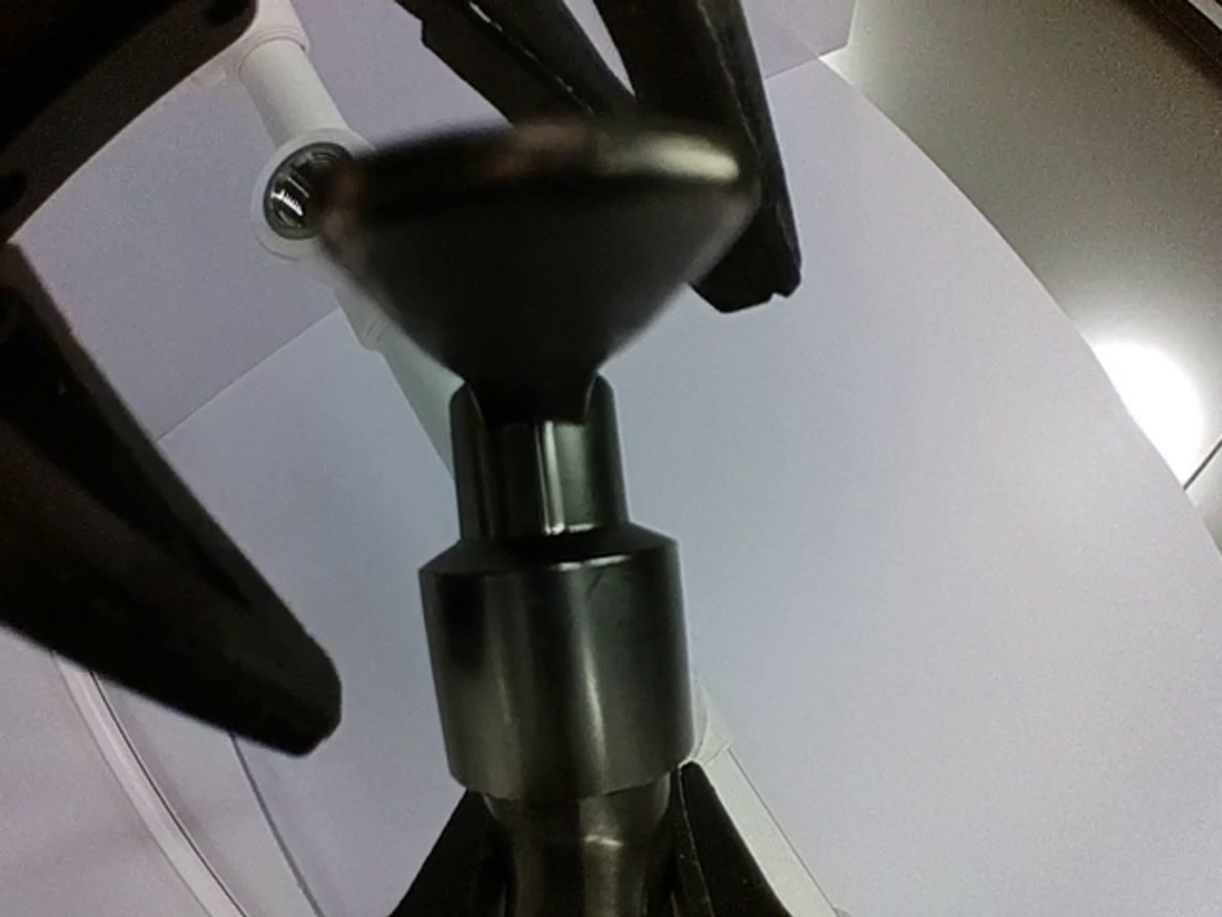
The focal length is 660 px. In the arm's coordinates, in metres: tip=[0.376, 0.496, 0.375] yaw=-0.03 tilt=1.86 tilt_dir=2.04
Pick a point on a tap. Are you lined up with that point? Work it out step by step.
Tap: pixel (550, 640)
Spot straight below the gripper: below the image
Gap right in the image ≈ -0.028 m
Gap up in the image ≈ -0.038 m, after correcting for the viewing angle (in raw pixels, the point is above the landing spot)
Image right, in the arm's axes = (cos(yaw), sin(yaw)) = (cos(-0.03), sin(-0.03)) = (1.000, -0.030)
Image up, in the arm's axes = (-sin(yaw), cos(yaw)) = (0.030, 1.000)
Move = gap right × image right + gap up × image up = -0.028 × (1.000, -0.030) + (-0.038) × (0.030, 1.000) = (-0.029, -0.037) m
New position = tip + move = (0.376, 0.496) + (-0.029, -0.037) = (0.347, 0.459) m
Length of the move = √((-0.029)² + (-0.037)²) = 0.047 m
Lined up (within 0.02 m)? 0.047 ≥ 0.02, so no
